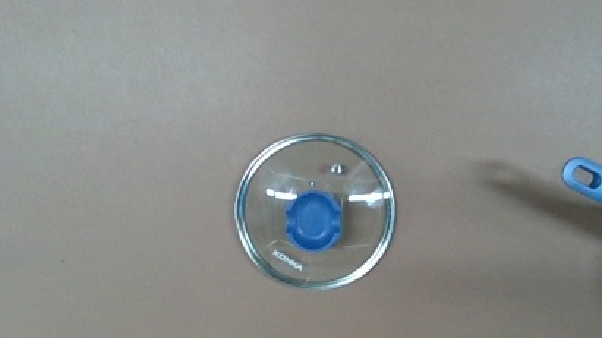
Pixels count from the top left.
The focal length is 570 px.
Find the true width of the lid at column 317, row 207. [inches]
about 6.8 inches
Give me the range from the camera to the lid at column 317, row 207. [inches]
about 22.3 inches
